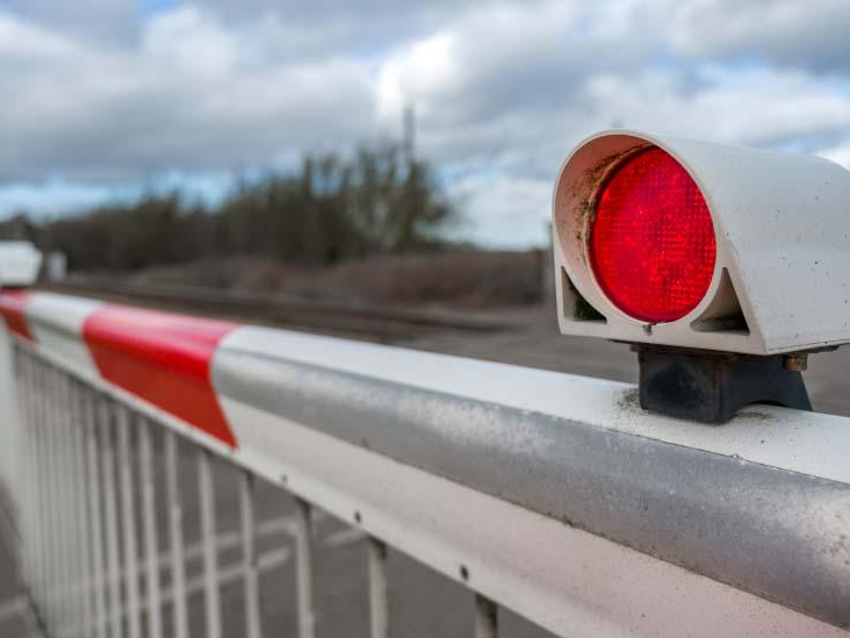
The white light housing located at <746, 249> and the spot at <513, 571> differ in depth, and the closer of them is the white light housing located at <746, 249>.
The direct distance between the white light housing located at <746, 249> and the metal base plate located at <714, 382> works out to 9.1 centimeters.
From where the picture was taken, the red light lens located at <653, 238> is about 56.1 centimeters away.
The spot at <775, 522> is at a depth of 50.8 centimeters.
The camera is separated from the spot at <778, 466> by 51.9 centimeters.
